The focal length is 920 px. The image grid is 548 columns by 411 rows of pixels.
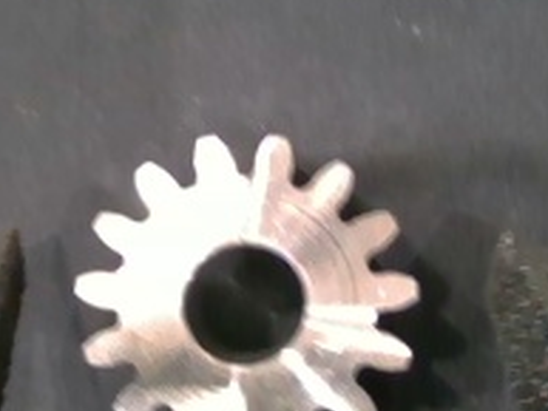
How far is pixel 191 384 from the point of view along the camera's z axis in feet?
0.378

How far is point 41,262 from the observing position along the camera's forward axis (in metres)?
0.139

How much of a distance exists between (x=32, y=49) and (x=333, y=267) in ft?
0.197

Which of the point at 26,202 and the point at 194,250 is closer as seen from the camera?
the point at 194,250

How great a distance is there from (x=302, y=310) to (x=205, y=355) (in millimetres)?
19

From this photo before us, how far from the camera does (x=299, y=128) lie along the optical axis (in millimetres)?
141

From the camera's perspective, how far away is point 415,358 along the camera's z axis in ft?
0.456

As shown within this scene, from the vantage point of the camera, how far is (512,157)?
0.462 feet

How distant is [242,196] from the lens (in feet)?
0.384

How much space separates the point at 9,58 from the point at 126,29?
0.061 ft

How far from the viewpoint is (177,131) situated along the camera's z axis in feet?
0.461

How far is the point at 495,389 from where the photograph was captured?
139mm

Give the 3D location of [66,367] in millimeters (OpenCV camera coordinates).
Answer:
(-32, 25, 139)

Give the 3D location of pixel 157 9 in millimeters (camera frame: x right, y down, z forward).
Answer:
(-18, -30, 142)

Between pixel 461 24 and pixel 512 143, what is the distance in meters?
0.019

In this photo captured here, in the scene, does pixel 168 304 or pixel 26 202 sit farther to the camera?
pixel 26 202

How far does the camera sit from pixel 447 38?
0.465 ft

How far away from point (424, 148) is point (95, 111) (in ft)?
0.163

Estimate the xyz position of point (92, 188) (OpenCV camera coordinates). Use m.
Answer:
(-0.028, -0.003, 0.140)

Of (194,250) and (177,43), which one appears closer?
(194,250)

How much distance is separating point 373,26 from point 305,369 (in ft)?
0.179
